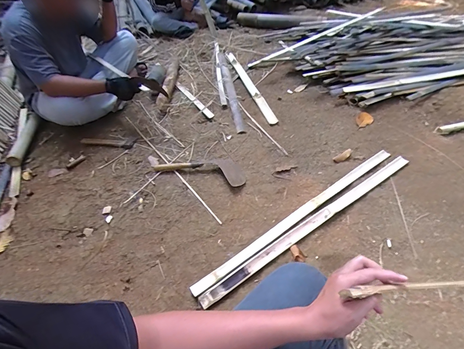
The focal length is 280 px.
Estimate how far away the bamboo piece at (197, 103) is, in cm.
148.2
